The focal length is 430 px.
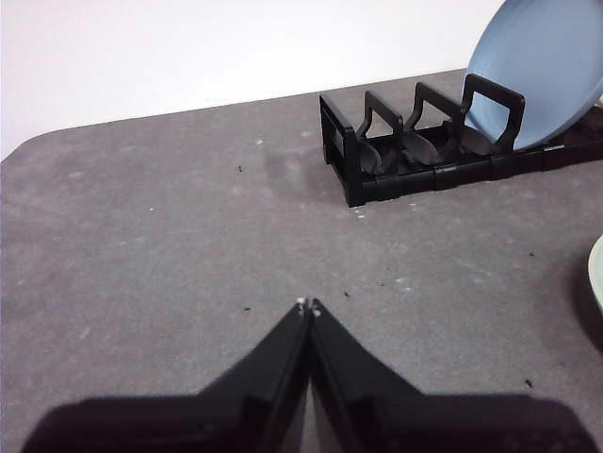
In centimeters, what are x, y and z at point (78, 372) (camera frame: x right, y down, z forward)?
(-15.0, 9.4, 28.1)

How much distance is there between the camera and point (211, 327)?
30.2 cm

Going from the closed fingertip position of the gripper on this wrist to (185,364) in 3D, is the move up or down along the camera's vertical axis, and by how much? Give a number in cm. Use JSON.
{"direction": "down", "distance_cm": 6.2}

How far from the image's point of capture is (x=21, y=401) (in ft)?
0.873

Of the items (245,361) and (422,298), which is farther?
(422,298)

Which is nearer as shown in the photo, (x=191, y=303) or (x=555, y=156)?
(x=191, y=303)

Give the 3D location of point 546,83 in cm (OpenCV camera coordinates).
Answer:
(24.1, -14.5, 43.4)

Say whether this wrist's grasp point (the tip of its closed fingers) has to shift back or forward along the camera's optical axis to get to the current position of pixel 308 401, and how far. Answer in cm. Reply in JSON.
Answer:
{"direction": "forward", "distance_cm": 11.4}

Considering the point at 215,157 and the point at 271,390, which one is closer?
the point at 271,390

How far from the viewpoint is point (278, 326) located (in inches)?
4.36

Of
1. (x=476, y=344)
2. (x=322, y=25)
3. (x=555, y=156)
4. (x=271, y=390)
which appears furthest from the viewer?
(x=322, y=25)

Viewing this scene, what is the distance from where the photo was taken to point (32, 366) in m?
0.289

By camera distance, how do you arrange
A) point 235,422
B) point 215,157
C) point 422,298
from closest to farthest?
point 235,422 < point 422,298 < point 215,157

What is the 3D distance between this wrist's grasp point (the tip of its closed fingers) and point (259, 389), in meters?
0.054

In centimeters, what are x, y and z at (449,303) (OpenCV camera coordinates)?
(9.8, 5.3, 29.8)

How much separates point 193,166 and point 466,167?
322 mm

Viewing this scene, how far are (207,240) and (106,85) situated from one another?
0.458 meters

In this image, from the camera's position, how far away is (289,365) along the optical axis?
9.1 cm

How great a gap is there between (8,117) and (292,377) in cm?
80.3

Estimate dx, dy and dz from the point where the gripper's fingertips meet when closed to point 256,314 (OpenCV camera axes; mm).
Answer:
(-37, 36, 175)

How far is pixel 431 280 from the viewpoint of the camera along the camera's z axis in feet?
1.047

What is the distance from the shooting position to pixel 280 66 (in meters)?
0.737

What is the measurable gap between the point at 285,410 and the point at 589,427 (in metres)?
0.207

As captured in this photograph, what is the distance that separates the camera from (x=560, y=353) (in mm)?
256

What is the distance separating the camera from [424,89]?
0.477m

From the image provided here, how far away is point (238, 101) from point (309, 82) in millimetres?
130
